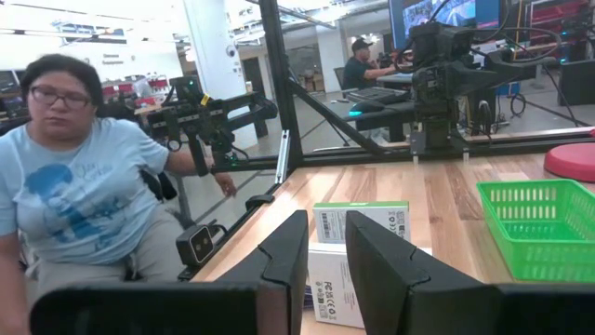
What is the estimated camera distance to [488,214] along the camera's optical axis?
375 millimetres

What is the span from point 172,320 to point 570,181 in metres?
0.505

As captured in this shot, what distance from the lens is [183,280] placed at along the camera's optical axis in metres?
0.426

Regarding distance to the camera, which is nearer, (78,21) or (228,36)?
(228,36)

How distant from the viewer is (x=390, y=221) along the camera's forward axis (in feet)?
1.173

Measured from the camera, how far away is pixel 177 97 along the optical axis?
770 mm

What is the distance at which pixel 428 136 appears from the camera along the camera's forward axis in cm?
70.6

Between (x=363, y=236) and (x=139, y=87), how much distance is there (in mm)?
4109

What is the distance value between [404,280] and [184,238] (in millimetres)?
425

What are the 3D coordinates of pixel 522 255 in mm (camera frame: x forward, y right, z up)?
(301, 227, -87)

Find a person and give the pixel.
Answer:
(75, 201)

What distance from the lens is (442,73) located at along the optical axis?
52.2cm

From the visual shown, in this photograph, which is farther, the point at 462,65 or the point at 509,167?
the point at 509,167

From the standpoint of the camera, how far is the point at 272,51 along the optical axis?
0.741 m

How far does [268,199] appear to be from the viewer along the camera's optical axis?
0.641m

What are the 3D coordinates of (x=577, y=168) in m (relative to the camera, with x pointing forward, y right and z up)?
(0.494, 0.464, 0.001)

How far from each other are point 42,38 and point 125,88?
46.49 inches

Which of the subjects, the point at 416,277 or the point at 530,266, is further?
the point at 530,266
